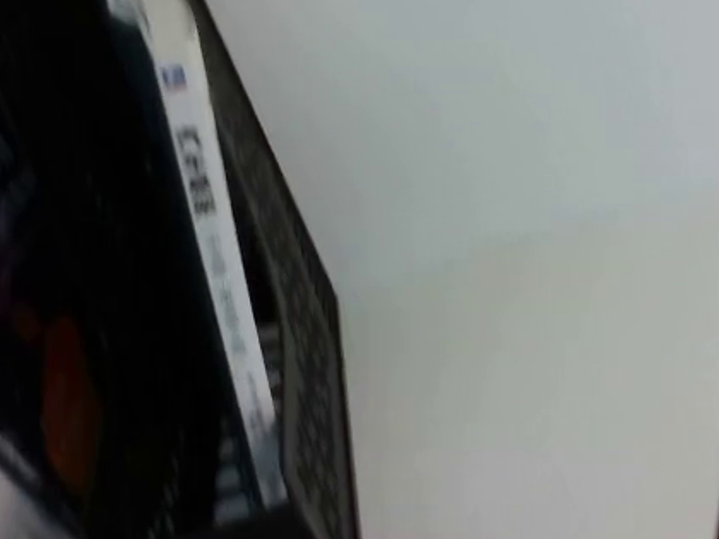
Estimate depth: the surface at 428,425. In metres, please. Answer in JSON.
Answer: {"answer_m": 0.530}
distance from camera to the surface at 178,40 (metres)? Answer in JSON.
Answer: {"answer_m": 0.336}
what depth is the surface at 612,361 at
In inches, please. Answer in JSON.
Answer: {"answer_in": 20.7}
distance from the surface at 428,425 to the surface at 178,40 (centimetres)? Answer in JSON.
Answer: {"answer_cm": 26.6}
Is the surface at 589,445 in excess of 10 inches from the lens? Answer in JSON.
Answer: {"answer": true}
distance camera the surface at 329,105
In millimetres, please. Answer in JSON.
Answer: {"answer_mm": 581}
